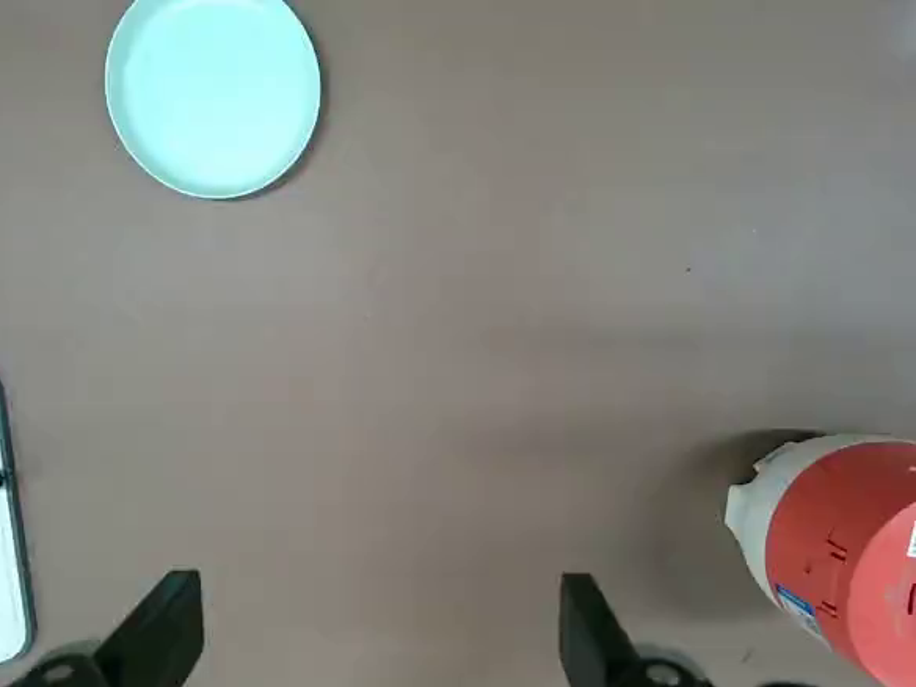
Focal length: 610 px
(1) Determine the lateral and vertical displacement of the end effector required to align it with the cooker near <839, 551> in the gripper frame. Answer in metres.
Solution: right by 0.306 metres, down by 0.102 metres
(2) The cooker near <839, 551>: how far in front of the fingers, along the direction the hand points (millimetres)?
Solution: ~269 millimetres
